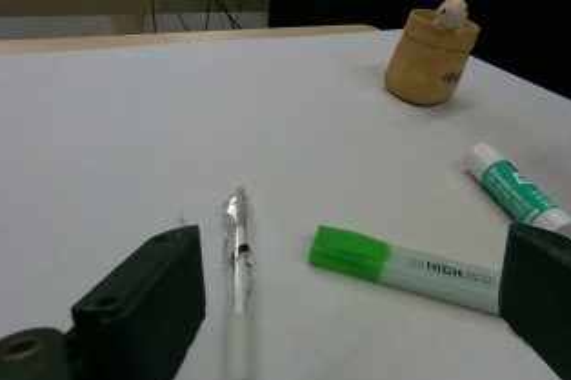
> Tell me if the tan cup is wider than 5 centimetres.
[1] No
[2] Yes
[2] Yes
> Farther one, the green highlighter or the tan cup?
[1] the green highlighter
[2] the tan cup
[2] the tan cup
